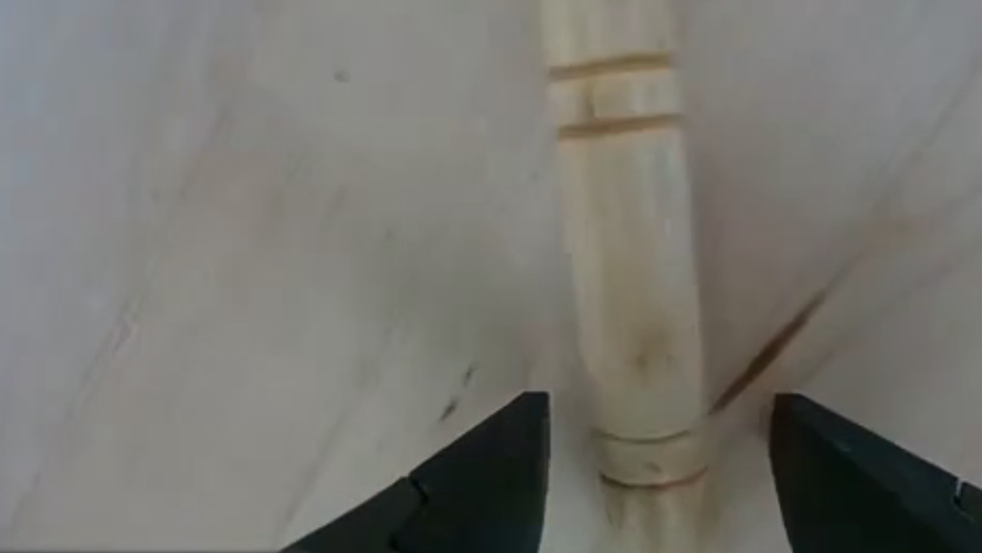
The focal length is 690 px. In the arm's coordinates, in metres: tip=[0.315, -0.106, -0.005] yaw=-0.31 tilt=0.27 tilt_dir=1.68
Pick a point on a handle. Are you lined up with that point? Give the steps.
Handle: at (628, 296)
Where the gripper would land: (658, 422)
Gap right in the image ≈ -0.005 m
Gap up in the image ≈ 0.021 m
Image right, in the arm's axes = (cos(yaw), sin(yaw)) = (cos(-0.31), sin(-0.31)) = (0.952, -0.305)
Image up, in the arm's axes = (-sin(yaw), cos(yaw)) = (0.305, 0.952)
Move = gap right * image right + gap up * image up = -0.005 * (0.952, -0.305) + 0.021 * (0.305, 0.952) = (0.002, 0.022) m
Goal = tip + move = (0.315, -0.106) + (0.002, 0.022) = (0.317, -0.084) m
Distance to move = sqrt(0.002^2 + 0.022^2) = 0.022 m
Lined up (within 0.02 m)? 0.022 >= 0.02, so no
